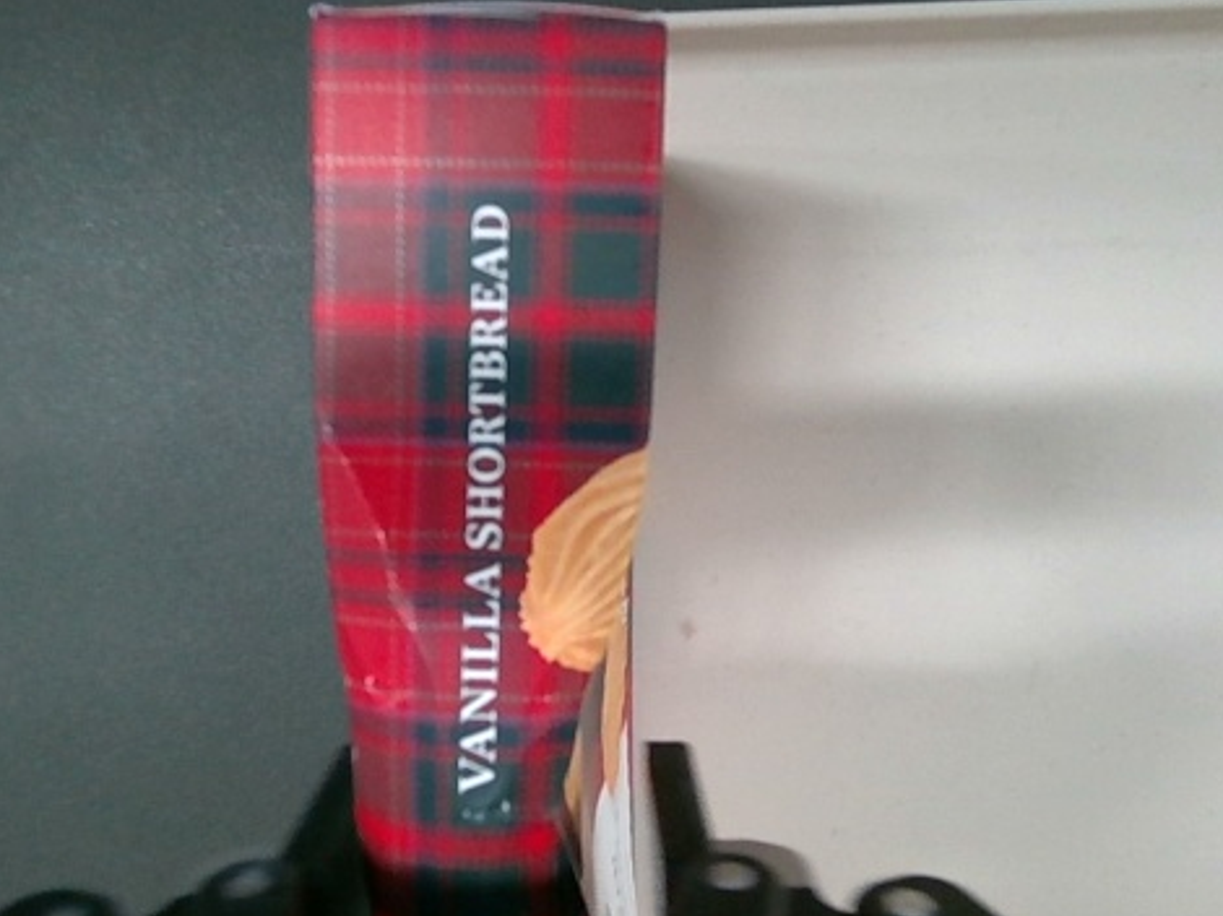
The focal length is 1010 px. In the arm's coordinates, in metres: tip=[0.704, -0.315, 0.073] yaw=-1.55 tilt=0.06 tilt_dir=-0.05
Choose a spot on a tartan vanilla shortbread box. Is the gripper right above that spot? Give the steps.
Tartan vanilla shortbread box: pixel (490, 446)
Spot straight below the gripper: (504, 781)
Offset right in the picture ≈ 0.002 m
Offset up in the picture ≈ 0.058 m
Picture right, in the arm's axes = (cos(yaw), sin(yaw)) = (cos(-1.55), sin(-1.55)) = (0.021, -1.000)
Picture up, in the arm's axes = (-sin(yaw), cos(yaw)) = (1.000, 0.021)
Move = offset right × picture right + offset up × picture up = 0.002 × (0.021, -1.000) + 0.058 × (1.000, 0.021) = (0.058, -0.001) m
Goal = tip + move = (0.704, -0.315) + (0.058, -0.001) = (0.762, -0.316) m
Distance to move = √(0.058² + (-0.001)²) = 0.058 m
Lined up (within 0.02 m)? 0.058 ≥ 0.02, so no
